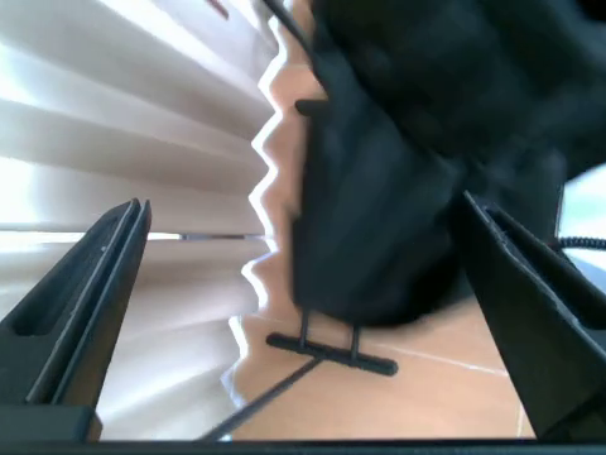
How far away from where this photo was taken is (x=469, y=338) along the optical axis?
1.121 meters

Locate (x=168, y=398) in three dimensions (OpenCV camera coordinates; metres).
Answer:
(-0.356, 0.453, 1.057)

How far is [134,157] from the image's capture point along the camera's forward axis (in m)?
0.820

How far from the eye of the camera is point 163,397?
1.031 m

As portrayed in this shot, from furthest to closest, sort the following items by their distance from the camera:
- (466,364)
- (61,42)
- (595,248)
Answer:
(466,364) → (595,248) → (61,42)

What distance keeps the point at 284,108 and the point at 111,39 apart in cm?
69.4

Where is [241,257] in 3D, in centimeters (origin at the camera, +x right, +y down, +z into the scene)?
(-18.9, 9.0, 124.5)

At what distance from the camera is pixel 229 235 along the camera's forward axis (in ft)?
3.860

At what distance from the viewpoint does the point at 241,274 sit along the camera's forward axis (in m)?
1.269

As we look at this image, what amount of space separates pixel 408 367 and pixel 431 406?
11.5 centimetres

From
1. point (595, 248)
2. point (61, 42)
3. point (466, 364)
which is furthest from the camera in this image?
point (466, 364)

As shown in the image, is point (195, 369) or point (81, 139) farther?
point (195, 369)

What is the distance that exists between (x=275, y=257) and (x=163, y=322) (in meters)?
0.483

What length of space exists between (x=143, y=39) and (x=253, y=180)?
0.546m

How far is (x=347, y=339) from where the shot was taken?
1246 mm

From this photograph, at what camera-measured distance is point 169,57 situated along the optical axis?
0.859 metres

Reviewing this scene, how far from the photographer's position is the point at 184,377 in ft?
3.591

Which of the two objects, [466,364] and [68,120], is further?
[466,364]

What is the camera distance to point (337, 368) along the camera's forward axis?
1257mm

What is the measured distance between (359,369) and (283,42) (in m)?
1.028

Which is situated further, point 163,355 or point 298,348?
point 298,348

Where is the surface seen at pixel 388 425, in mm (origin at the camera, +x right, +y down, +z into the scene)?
(240, 563, 1188)

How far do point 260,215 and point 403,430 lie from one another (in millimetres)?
755
